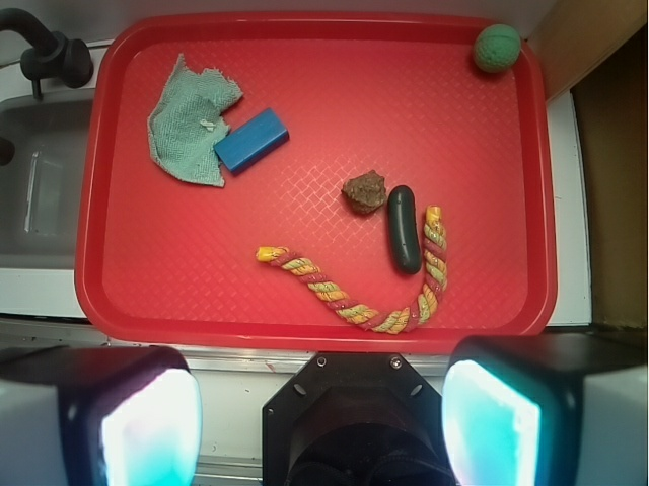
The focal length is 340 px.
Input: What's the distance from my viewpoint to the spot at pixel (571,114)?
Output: 303 millimeters
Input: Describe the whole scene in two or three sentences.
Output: A red tray sits beside a grey sink with a dark faucet, seen from above. On the tray are a teal cloth, a blue block, a rough brown lump, a dark green cucumber-shaped object, a twisted multicoloured rope and a green ball. Parts of a black gripper are visible along the bottom of the photo.
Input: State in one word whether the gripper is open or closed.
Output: Open
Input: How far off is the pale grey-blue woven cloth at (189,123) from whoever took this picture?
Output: 298 millimeters
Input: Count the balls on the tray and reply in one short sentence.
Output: There is one ball on the tray.
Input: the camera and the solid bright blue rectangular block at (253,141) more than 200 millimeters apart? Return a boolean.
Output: true
